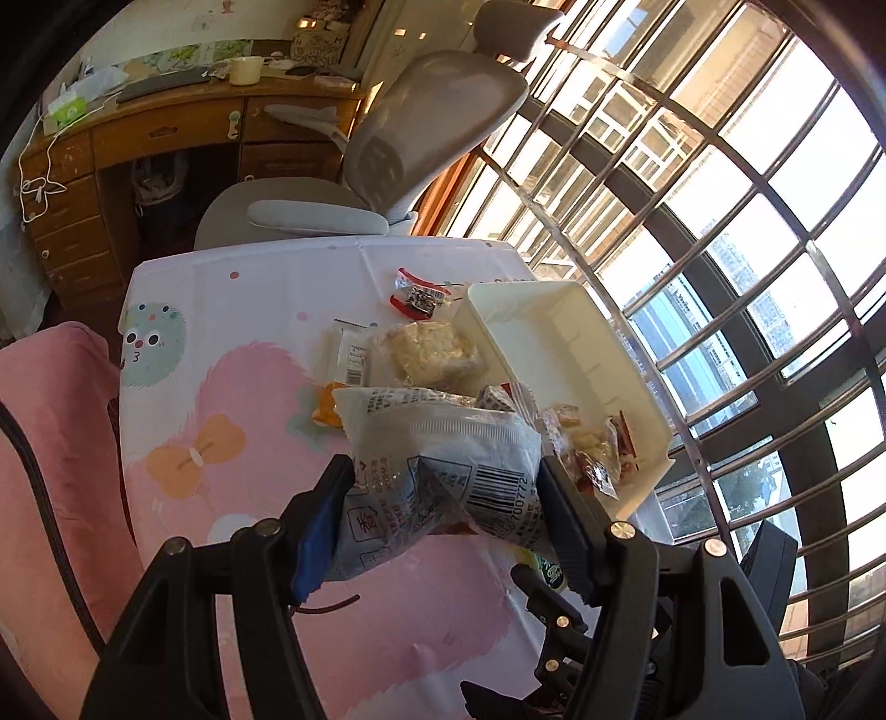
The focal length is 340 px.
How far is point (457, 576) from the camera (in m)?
0.300
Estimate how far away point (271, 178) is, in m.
0.779
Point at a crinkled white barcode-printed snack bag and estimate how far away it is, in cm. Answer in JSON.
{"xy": [435, 461], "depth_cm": 9.3}
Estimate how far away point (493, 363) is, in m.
0.360
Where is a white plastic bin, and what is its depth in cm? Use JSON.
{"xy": [546, 336], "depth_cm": 53.5}
